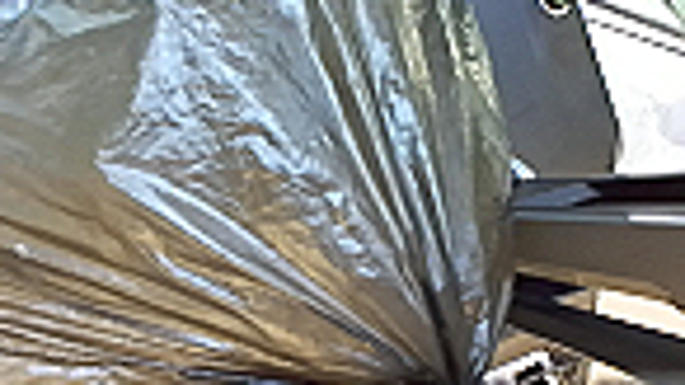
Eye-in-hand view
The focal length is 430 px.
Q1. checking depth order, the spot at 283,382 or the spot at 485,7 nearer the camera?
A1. The spot at 283,382

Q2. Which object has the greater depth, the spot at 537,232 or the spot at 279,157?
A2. The spot at 537,232

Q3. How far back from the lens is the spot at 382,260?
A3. Approximately 12.3 centimeters

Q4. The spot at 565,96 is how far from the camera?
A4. Approximately 54.1 centimeters

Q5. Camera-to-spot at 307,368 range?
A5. Approximately 12.5 centimeters

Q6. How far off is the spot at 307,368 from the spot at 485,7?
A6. Approximately 53.1 centimeters

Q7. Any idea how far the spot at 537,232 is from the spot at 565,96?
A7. Approximately 44.0 centimeters

